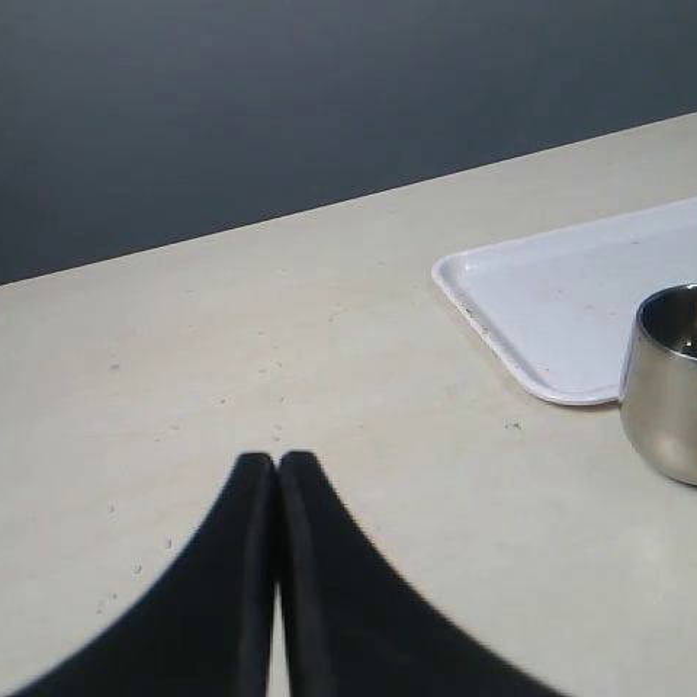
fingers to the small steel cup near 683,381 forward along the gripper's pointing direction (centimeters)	19.3
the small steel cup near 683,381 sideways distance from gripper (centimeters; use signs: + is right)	+18.5
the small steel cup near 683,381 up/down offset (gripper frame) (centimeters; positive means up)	-6.9
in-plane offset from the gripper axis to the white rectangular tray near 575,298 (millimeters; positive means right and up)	(+215, -94)
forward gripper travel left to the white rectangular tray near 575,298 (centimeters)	37.7
